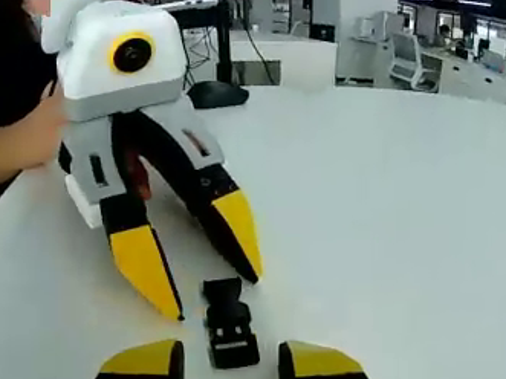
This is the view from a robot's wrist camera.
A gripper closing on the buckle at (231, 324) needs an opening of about 21 millimetres.
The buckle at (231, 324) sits 134 millimetres from the camera.
